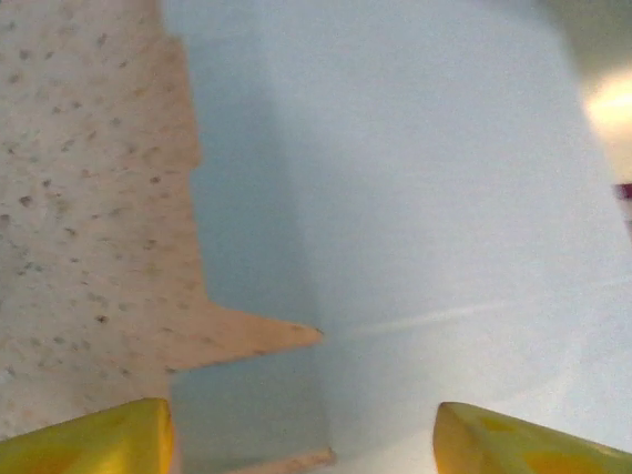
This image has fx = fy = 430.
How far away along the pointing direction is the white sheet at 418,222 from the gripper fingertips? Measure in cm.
14.0 centimetres

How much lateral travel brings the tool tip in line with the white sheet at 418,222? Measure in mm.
59 millimetres to the right

